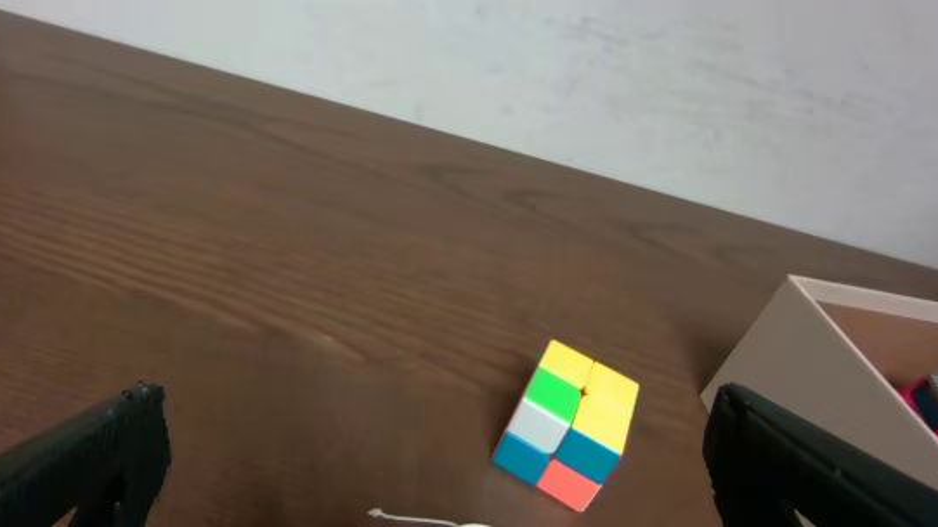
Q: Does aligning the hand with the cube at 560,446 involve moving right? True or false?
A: True.
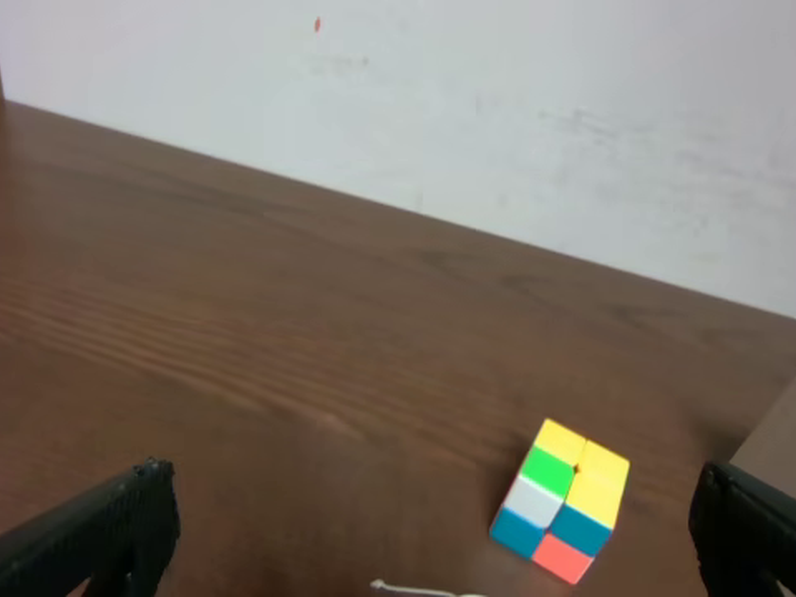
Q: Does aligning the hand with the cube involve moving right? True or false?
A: True.
